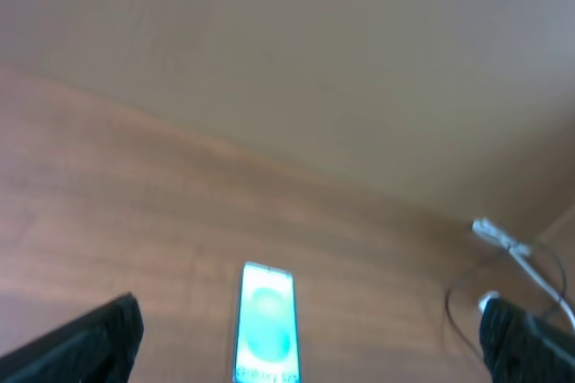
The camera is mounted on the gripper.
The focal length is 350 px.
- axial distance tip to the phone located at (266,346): 18.3 centimeters
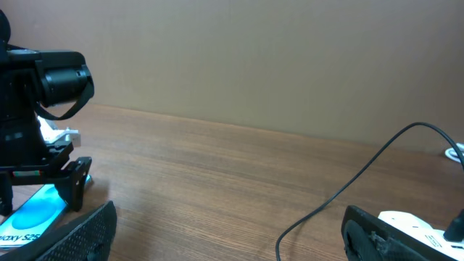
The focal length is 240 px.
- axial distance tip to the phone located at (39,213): 16.5 centimeters
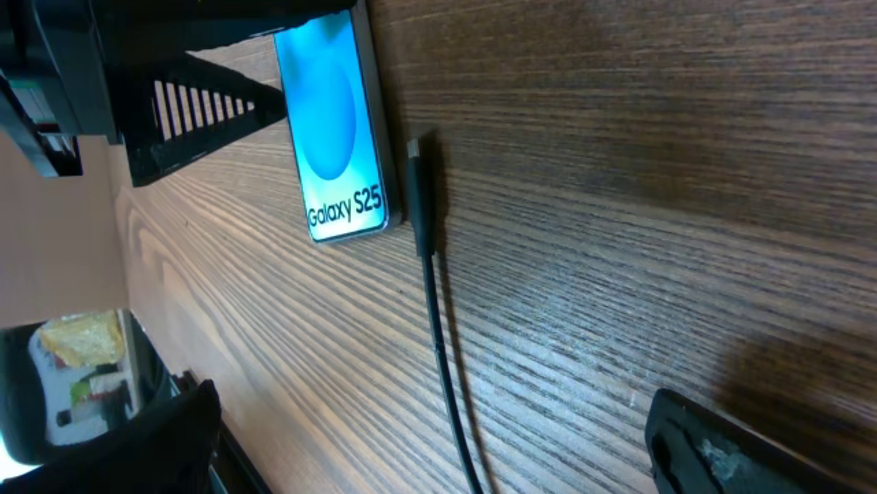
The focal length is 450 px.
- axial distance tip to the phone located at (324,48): 12.0 centimeters
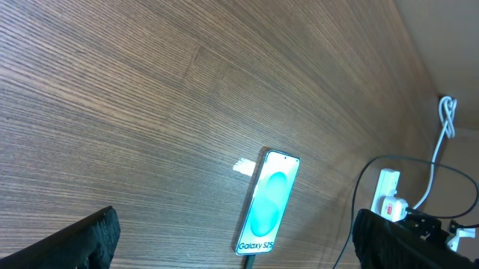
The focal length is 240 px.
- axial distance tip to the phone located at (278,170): 20.5 centimeters
